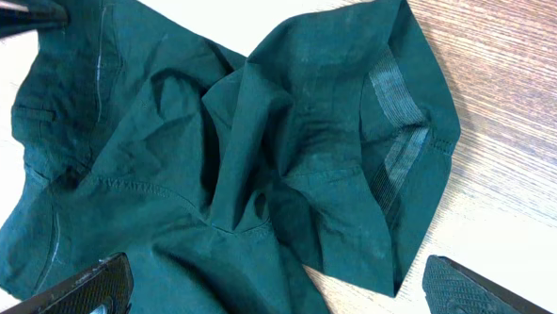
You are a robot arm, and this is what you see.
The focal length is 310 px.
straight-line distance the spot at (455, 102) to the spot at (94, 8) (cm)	38.2
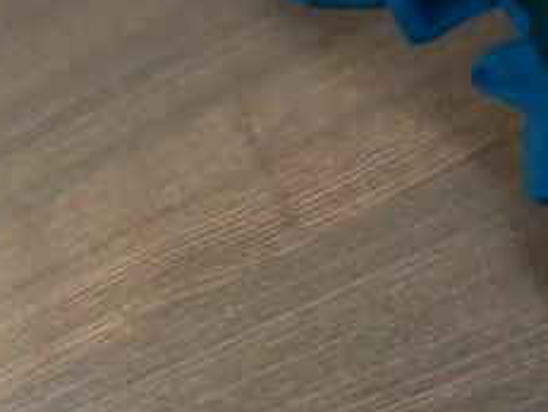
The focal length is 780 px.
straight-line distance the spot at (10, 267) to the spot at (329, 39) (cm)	17.5
